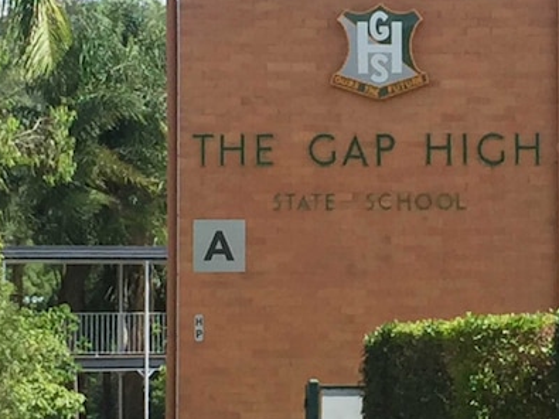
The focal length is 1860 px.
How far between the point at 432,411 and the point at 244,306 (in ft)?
22.2

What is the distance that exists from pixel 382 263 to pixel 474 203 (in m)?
1.36

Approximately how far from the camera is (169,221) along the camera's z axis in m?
23.0

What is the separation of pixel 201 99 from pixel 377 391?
19.8ft

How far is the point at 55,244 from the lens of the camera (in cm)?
4509

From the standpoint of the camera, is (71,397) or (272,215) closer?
(272,215)

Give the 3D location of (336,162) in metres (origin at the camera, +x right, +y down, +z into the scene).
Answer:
(0.70, -0.58, 22.82)

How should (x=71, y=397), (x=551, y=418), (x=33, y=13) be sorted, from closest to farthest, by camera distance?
(x=551, y=418) → (x=33, y=13) → (x=71, y=397)

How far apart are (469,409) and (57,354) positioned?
19405 millimetres

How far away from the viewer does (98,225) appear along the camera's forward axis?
1812 inches

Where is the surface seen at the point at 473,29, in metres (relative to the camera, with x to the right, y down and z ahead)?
(2.40, -2.23, 22.90)

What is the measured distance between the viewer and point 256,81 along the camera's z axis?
75.3 ft

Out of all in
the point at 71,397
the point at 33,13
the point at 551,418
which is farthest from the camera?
the point at 71,397

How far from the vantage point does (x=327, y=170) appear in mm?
22823

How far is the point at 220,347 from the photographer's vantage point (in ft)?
74.9

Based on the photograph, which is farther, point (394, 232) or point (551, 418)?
point (394, 232)

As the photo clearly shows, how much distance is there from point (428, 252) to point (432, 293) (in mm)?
506

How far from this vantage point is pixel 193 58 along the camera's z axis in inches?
904

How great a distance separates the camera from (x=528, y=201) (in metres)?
22.7

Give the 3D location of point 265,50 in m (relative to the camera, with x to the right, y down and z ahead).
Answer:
(-0.17, -1.97, 22.98)

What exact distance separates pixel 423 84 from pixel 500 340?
785cm

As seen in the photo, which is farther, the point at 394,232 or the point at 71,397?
the point at 71,397

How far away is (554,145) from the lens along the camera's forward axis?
22705mm
